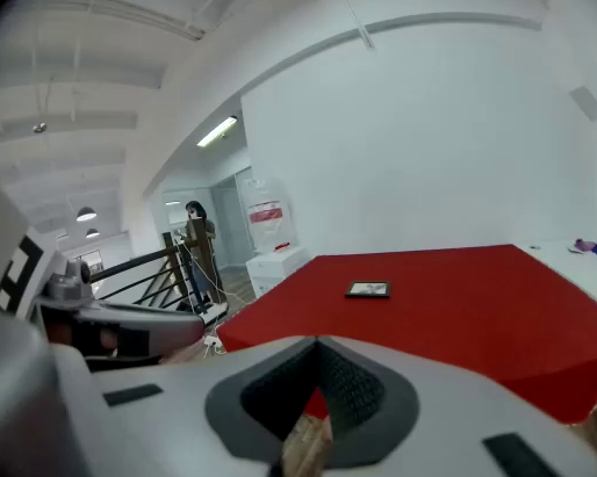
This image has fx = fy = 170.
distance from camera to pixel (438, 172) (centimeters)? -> 71 cm
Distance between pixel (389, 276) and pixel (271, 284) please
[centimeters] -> 67 cm
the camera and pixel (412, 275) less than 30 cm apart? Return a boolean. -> false
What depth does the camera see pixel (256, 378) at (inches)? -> 2 in
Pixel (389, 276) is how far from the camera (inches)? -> 25 in
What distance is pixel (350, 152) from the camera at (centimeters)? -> 94 cm
